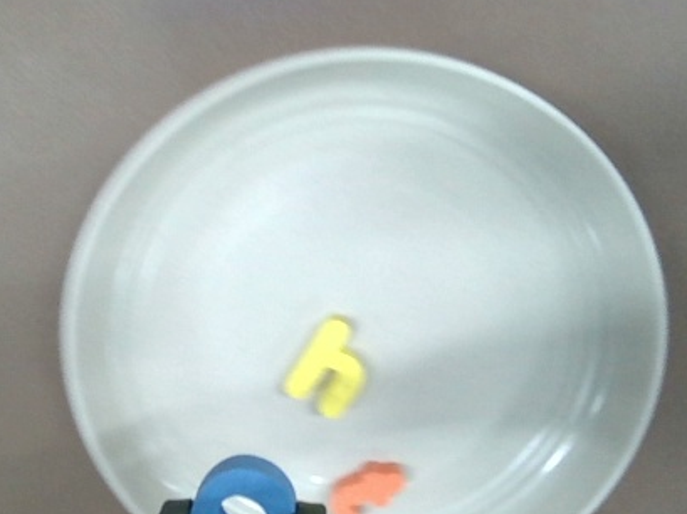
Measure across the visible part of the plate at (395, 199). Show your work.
Real size ≈ 19.6 cm
Edge pixels: (83, 228), (656, 398)
Size in pixels = √((656 − 83)² + (398 − 228)²) = 598 px
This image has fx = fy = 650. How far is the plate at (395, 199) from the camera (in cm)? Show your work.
Depth = focal length × real size / size in pixels = 650 × 19.6 / 598 = 21.3 cm
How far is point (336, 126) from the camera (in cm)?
20.9
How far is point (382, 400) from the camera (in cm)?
24.0
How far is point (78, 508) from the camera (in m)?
0.27
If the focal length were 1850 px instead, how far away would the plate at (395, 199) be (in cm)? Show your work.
Depth = focal length × real size / size in pixels = 1850 × 19.6 / 598 = 60.6 cm
